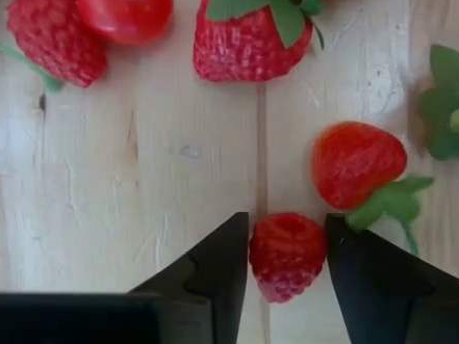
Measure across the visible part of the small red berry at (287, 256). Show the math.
Real size ≈ 2.6 cm
Edges: (287, 212), (287, 300)
Apparent size = 300 - 212 = 88 px
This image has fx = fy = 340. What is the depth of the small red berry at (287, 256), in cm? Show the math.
Distance from the camera = focal length · real size / apparent size = 340 · 2.6 / 88 = 10.0 cm
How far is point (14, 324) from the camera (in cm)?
3.6
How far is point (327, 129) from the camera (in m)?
0.106
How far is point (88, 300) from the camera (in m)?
0.036
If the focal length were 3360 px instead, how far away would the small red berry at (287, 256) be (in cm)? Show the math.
Distance from the camera = focal length · real size / apparent size = 3360 · 2.6 / 88 = 99.3 cm
